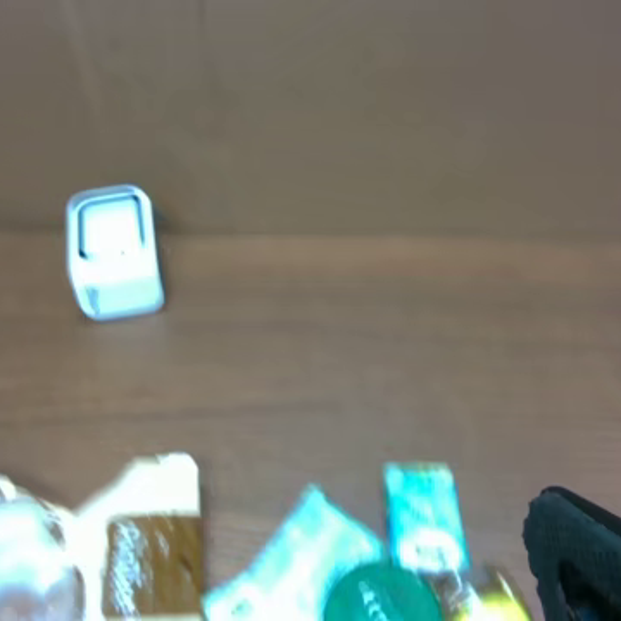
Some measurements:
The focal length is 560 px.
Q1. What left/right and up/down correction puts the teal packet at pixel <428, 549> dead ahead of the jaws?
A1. 11.0cm right, 22.9cm down.

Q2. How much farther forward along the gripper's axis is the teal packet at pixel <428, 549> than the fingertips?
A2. Roughly 19.9cm.

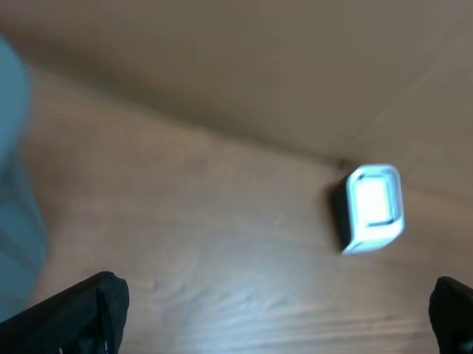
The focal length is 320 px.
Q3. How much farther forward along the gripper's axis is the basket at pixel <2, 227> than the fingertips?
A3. Roughly 13.5cm.

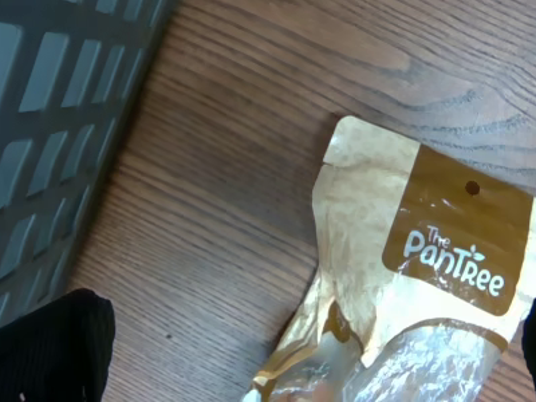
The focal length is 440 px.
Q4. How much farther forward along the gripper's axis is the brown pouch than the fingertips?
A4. Roughly 9.9cm.

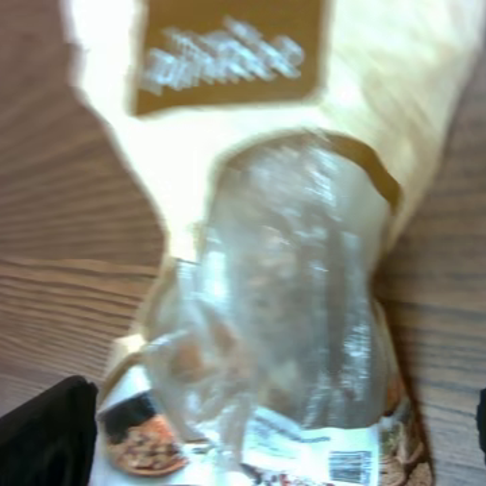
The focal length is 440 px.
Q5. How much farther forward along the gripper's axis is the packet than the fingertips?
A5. Roughly 5.2cm.

